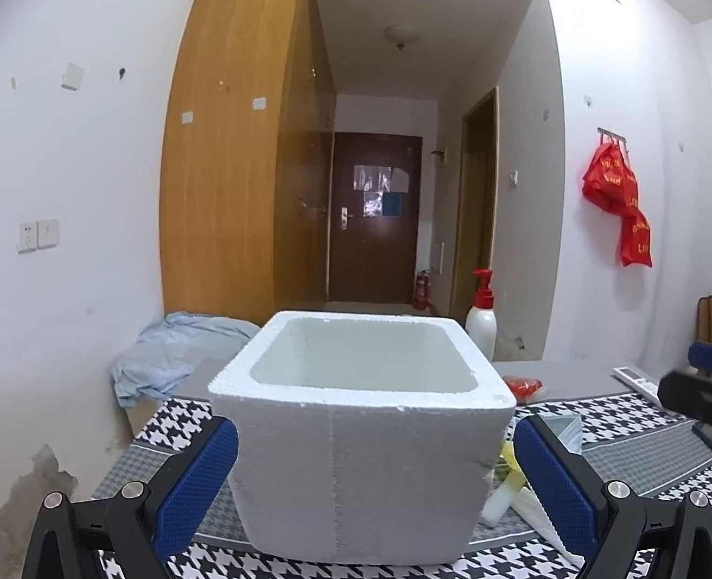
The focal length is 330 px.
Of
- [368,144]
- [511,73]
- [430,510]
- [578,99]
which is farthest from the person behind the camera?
[368,144]

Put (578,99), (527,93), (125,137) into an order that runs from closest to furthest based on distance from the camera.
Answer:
(125,137) → (578,99) → (527,93)

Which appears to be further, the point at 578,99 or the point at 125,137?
the point at 578,99

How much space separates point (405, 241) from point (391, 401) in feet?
12.613

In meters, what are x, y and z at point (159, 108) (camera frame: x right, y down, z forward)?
(-0.923, -0.862, 1.199)

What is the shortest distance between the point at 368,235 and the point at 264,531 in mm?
3811

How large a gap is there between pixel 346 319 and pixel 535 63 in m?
1.908

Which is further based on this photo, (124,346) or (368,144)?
(368,144)

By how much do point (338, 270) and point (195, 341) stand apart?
111.08 inches

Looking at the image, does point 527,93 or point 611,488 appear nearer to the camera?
point 611,488

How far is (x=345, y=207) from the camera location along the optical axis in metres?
3.845

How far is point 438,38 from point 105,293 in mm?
2754

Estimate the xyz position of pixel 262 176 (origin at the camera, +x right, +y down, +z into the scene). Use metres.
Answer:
(-0.403, -0.493, 1.353)

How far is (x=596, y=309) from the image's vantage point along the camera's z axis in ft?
4.396

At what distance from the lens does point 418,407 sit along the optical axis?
0.164 m

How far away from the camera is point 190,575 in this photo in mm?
167

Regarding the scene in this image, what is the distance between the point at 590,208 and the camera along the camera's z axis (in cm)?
124.3

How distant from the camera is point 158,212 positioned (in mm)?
1368

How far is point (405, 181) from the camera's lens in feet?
12.404

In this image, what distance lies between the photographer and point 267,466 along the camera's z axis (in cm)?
17.6

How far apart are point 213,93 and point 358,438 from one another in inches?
64.25

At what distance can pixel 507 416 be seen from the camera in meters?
0.163

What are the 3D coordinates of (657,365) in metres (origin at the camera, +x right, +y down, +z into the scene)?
(1.874, 0.424, 1.406)
